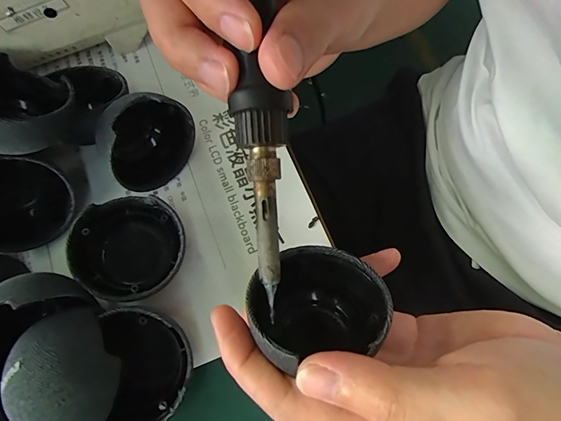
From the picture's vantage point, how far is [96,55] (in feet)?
0.965

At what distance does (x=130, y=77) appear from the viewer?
0.291 m

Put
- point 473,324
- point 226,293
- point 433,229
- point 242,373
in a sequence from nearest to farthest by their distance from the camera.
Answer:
point 242,373, point 473,324, point 226,293, point 433,229

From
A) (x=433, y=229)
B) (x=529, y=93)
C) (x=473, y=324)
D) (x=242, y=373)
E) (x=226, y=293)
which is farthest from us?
(x=433, y=229)

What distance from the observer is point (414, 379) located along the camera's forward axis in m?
0.127

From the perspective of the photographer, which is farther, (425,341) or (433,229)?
(433,229)

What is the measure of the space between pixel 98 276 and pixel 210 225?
73mm

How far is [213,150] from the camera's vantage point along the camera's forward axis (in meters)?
0.266

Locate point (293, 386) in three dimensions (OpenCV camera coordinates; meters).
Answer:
(0.005, 0.070, 0.149)

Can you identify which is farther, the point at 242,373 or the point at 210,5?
the point at 242,373

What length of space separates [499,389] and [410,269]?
0.247 meters

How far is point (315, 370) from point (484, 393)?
0.178 ft

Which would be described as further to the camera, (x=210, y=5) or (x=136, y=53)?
(x=136, y=53)

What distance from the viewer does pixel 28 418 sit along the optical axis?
16.0cm

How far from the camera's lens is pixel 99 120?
0.724 feet

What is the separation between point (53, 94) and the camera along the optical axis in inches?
8.85

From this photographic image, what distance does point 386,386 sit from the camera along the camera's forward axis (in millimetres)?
126

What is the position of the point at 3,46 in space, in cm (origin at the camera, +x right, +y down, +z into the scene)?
(-18.4, -10.9, 25.0)

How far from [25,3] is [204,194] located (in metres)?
0.158

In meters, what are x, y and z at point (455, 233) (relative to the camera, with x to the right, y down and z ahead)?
(0.164, 0.022, 0.354)

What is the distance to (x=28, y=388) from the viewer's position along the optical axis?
0.525 ft

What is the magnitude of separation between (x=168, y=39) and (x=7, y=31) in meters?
0.185

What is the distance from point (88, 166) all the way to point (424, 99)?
337 millimetres
